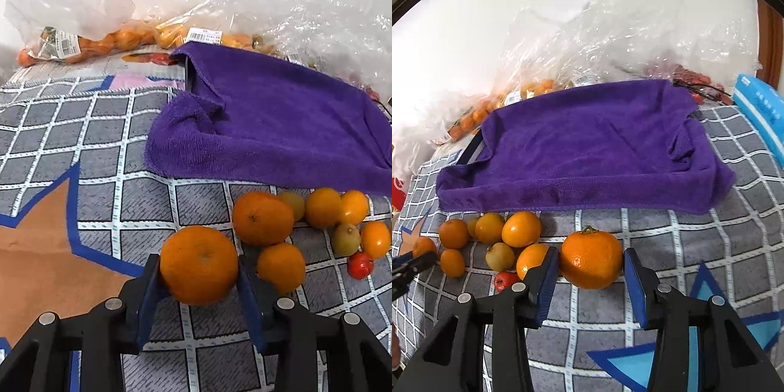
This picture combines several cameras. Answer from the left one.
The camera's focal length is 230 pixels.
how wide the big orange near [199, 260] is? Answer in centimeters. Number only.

3.6

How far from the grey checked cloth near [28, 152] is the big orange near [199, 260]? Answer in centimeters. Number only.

18.5

